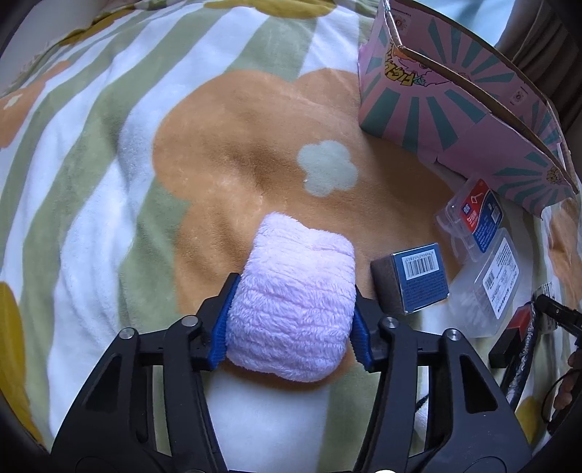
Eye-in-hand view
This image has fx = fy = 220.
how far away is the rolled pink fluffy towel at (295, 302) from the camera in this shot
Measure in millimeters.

About 86 mm.

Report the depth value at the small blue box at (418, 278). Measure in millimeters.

I'd say 106 mm.

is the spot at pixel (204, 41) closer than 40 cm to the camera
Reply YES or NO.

YES

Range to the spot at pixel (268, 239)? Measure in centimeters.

That's 10.5 cm.

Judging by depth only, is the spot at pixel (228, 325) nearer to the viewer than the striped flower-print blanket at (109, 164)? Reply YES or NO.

YES

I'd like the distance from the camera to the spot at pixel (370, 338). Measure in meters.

It's roughly 0.072 m from the lens.

